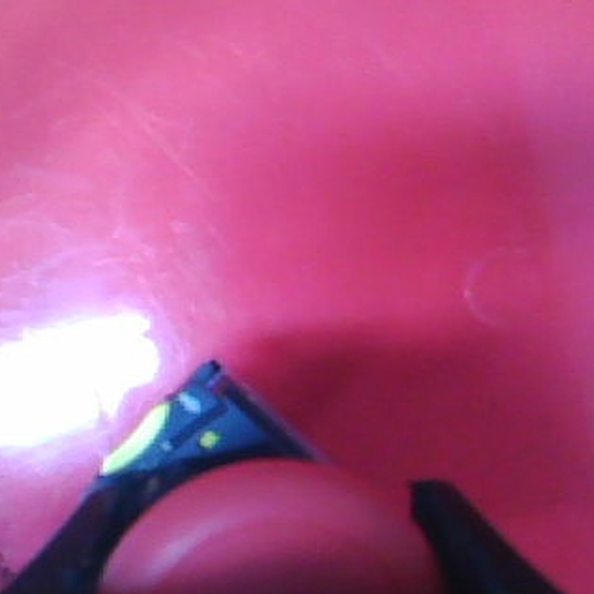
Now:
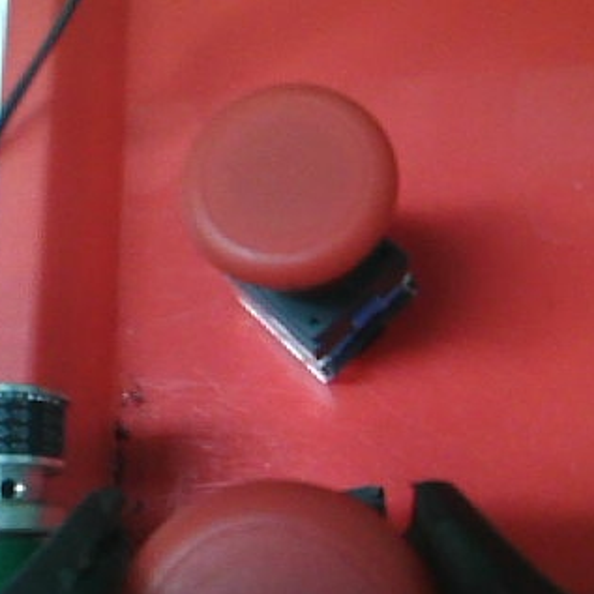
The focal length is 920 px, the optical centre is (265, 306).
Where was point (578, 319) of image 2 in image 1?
[516, 410]
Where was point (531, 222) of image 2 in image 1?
[459, 290]
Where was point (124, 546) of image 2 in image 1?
on the gripper
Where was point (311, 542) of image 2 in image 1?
moved
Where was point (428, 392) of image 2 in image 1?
hidden
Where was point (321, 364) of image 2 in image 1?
hidden
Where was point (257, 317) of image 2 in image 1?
hidden
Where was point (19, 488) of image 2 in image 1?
out of view
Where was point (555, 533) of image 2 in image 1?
out of view
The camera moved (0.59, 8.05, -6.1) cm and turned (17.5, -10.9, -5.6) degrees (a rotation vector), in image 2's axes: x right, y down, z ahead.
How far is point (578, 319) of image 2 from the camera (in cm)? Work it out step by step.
Match in image 1: (516, 410)
Lens distortion: small
With the camera's turn undone = (516, 410) rotated by (-17.5, 10.9, 5.6) degrees = (724, 776)
Parallax in y = 776 - 319 = 457 px
Pixels from centre = 776 - 306 = 470 px
Depth = (focal length × move down - pixels from centre × move ahead) / parallax = (920 × 8.05 - 470 × (-6.1)) / 457 = (7406 - (-2867)) / 457 = 10273 / 457 = 22.5 cm
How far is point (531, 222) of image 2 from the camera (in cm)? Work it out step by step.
Match in image 1: (459, 290)
Lens distortion: small
With the camera's turn undone = (459, 290) rotated by (-17.5, 10.9, 5.6) degrees = (653, 618)
Parallax in y = 618 - 222 = 396 px
Pixels from centre = 618 - 306 = 312 px
Depth = (focal length × move down - pixels from centre × move ahead) / parallax = (920 × 8.05 - 312 × (-6.1)) / 396 = (7406 - (-1903.2)) / 396 = 9309.2 / 396 = 23.5 cm
